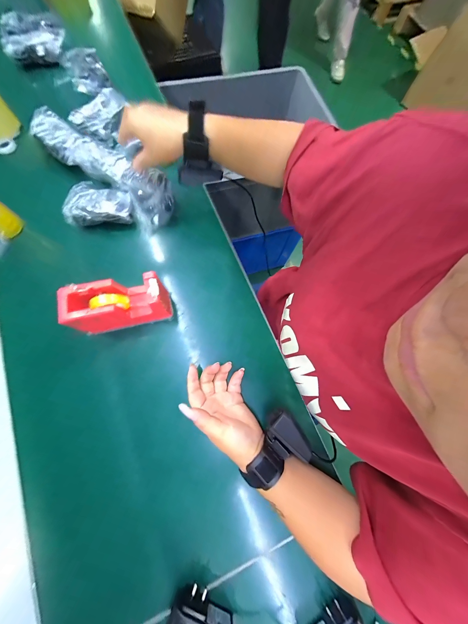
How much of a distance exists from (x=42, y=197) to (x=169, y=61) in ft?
3.995

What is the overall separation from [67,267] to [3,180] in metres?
0.220

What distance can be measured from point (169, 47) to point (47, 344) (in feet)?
5.167

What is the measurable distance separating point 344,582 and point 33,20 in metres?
1.162

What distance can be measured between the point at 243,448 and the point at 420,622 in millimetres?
198

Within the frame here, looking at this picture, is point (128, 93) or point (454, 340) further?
point (128, 93)

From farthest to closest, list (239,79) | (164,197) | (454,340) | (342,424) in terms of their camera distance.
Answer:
(239,79) > (164,197) > (342,424) > (454,340)

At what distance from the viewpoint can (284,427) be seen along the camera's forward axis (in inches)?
10.45

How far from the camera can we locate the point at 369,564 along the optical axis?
0.692 feet

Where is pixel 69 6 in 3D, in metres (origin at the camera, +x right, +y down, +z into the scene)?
(-0.507, -0.939, 0.652)

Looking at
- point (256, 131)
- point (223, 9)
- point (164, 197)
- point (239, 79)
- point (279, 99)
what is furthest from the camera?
point (223, 9)

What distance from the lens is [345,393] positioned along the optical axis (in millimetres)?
235

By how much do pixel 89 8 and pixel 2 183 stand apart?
2.320 ft

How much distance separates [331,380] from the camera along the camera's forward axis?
254 mm

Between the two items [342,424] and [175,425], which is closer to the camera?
[342,424]

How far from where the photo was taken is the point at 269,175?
13.64 inches

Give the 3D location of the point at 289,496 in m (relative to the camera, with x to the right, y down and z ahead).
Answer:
(0.066, 0.219, 0.251)

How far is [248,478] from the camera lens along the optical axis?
0.829 feet

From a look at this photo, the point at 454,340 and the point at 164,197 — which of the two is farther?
the point at 164,197

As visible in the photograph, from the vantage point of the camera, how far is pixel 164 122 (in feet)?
0.948

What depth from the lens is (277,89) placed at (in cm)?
72.2

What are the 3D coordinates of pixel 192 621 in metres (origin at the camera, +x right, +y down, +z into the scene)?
(-0.046, 0.345, 0.236)

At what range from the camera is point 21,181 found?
1.568 feet
